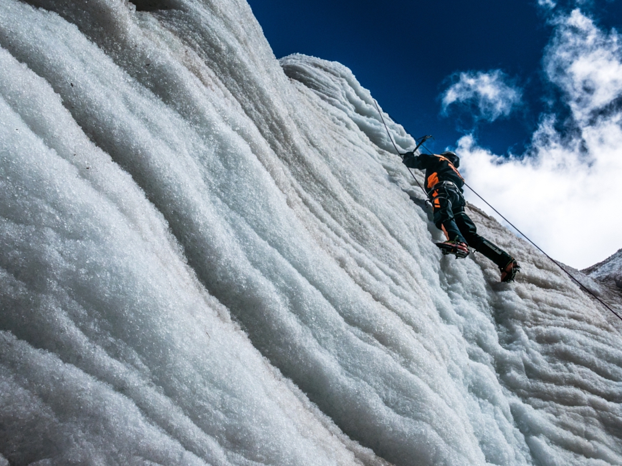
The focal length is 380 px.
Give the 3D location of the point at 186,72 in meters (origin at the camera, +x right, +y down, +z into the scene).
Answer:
(-1.01, -1.30, 3.05)

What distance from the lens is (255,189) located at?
2941mm

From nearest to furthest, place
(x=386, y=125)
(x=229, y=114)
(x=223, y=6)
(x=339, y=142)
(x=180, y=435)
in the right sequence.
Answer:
(x=180, y=435)
(x=229, y=114)
(x=223, y=6)
(x=339, y=142)
(x=386, y=125)

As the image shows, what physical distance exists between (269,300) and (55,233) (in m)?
1.24

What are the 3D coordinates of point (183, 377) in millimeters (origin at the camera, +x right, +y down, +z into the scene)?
(-592, 671, 1750)

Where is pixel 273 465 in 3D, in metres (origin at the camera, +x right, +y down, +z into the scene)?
(-0.18, 1.11, 1.80)

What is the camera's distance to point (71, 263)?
1650mm

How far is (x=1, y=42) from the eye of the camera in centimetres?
202

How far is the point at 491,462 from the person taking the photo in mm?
3355

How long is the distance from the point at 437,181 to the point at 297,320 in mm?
4955

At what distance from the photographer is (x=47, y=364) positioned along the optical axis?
150cm

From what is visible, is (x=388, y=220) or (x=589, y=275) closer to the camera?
(x=388, y=220)

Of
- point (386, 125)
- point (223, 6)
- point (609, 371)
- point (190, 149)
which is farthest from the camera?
point (386, 125)

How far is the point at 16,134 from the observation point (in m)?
1.73

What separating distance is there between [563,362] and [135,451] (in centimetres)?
508

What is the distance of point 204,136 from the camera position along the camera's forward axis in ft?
9.49

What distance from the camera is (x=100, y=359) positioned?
1.60 m

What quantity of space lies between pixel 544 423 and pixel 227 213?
13.4 feet

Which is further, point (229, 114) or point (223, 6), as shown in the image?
point (223, 6)

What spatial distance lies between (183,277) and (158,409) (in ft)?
2.43

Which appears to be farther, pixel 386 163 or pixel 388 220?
pixel 386 163

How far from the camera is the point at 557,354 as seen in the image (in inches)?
187

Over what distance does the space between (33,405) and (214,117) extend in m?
2.26
